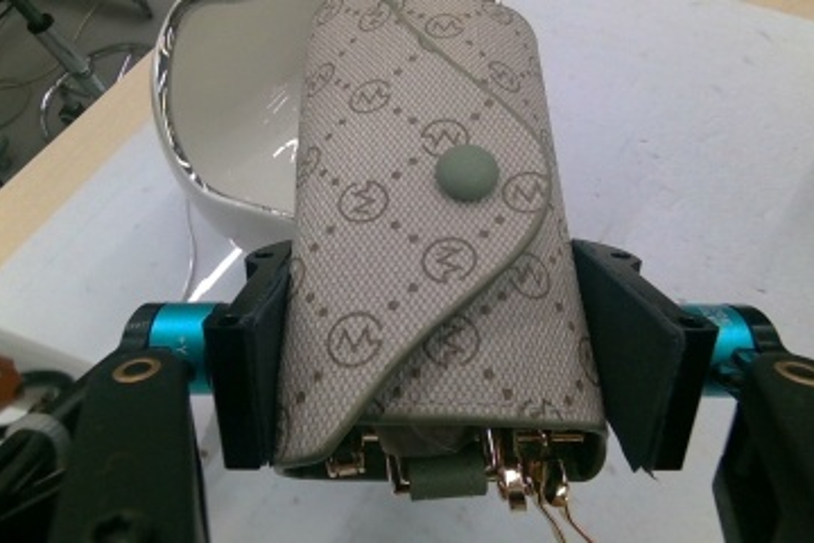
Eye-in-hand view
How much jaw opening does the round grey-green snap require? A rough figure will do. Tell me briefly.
Something like 0.01 m.
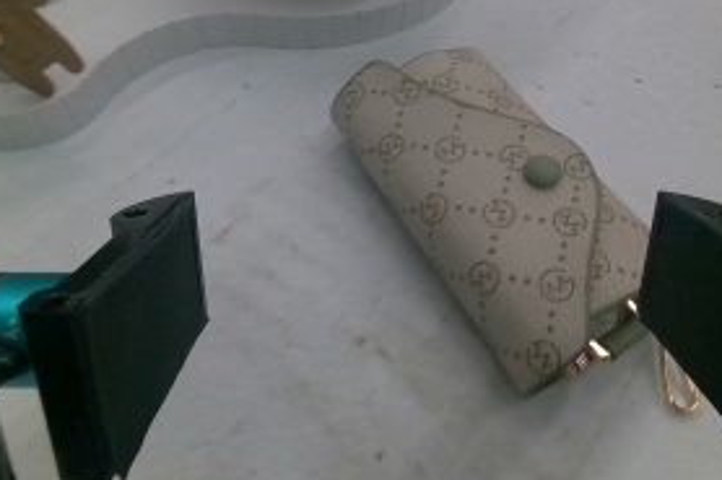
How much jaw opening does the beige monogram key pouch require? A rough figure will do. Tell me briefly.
Something like 0.05 m.
